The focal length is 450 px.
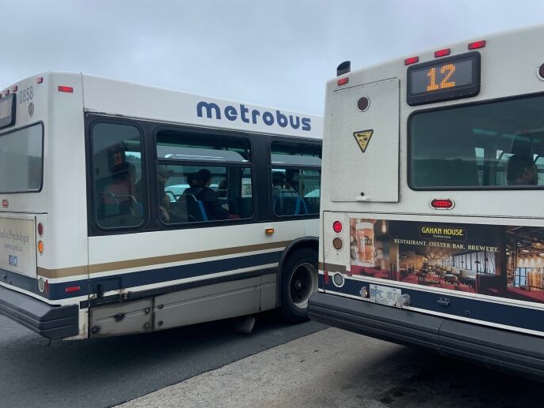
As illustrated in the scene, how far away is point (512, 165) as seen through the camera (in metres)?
3.22

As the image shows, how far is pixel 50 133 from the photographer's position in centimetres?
408

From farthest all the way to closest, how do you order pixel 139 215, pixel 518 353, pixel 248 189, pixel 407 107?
1. pixel 248 189
2. pixel 139 215
3. pixel 407 107
4. pixel 518 353

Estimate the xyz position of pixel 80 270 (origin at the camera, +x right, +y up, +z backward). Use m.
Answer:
(-1.73, -0.60, -4.14)

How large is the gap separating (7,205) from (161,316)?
2.03 meters

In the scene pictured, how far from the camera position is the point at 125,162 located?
454 cm

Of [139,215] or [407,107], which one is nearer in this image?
[407,107]

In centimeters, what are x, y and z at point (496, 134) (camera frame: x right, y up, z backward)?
(166, 52, -332)

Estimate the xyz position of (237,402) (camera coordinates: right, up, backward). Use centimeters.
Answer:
(-30, -169, -388)

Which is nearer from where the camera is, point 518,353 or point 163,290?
point 518,353

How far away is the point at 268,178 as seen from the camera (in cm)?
586

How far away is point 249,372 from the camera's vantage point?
4.51 meters

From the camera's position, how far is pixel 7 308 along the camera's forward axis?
4.46m

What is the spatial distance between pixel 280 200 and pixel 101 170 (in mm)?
2406

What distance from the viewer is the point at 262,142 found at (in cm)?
582

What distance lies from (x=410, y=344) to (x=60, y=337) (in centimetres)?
299

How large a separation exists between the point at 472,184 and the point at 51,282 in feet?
11.9

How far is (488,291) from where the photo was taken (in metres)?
3.28

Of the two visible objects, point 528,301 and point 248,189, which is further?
point 248,189

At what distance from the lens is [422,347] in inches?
138

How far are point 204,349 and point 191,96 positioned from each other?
2.88 metres

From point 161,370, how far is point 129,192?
6.04 ft

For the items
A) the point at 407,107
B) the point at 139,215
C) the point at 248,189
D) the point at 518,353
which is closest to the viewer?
the point at 518,353
